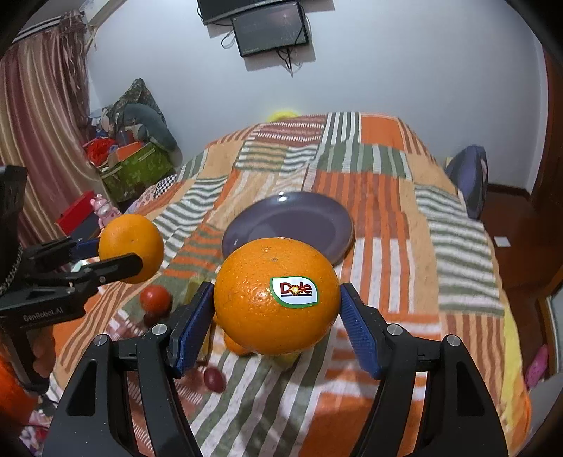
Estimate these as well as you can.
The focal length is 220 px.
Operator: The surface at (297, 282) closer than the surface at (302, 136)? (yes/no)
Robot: yes
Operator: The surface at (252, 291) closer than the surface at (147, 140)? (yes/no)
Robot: yes
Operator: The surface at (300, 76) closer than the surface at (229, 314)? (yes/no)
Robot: no
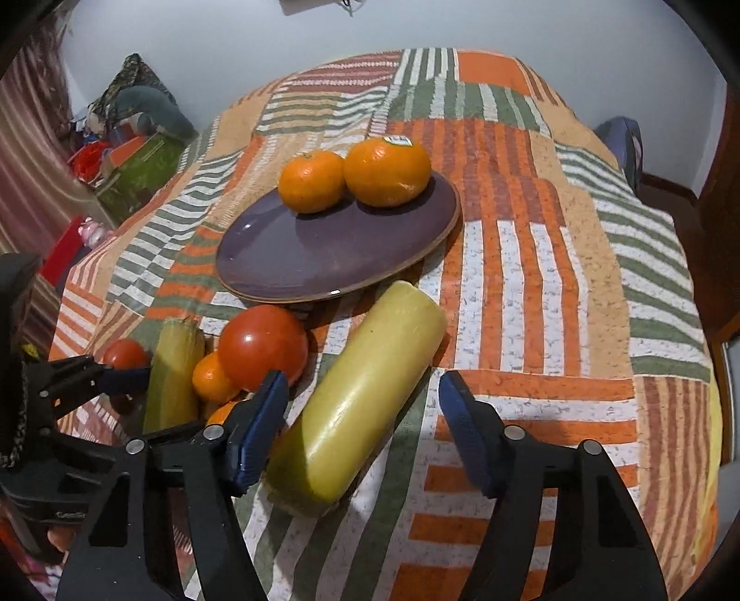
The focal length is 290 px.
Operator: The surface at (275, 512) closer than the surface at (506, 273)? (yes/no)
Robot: yes
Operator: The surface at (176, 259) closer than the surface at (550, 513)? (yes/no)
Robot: no
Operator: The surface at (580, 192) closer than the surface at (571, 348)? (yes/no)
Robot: no
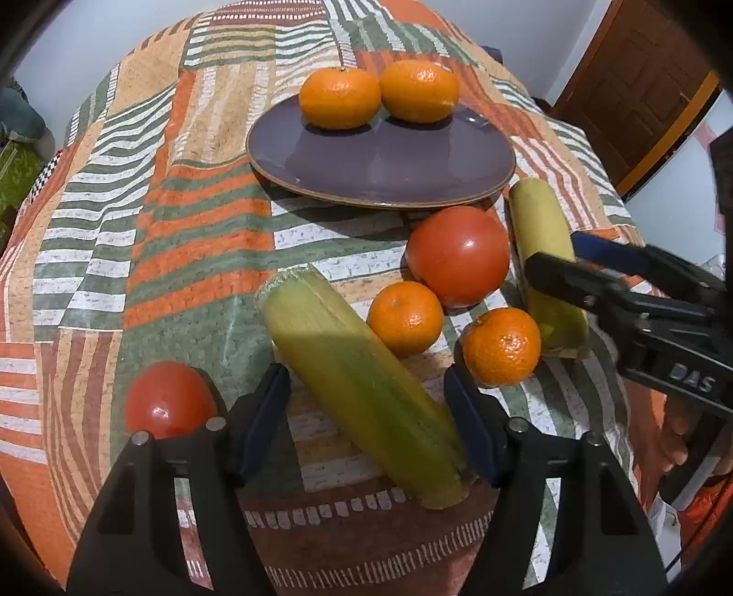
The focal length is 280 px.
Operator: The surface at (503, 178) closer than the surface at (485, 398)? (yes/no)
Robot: no
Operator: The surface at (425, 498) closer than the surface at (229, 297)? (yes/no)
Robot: yes
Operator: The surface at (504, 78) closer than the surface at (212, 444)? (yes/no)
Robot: no
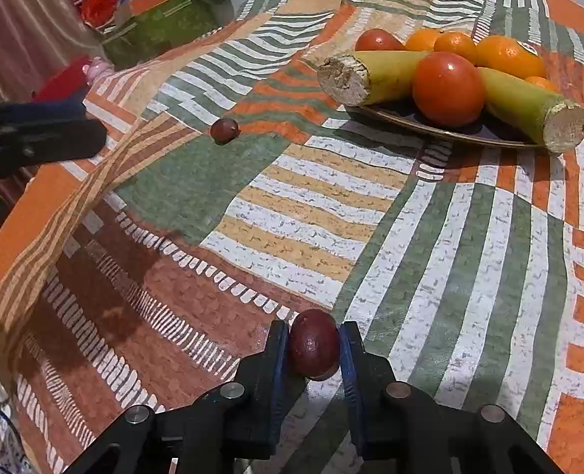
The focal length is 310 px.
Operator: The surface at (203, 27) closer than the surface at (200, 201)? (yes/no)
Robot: no
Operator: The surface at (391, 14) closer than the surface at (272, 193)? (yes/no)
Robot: no
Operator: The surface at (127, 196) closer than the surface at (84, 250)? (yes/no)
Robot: no
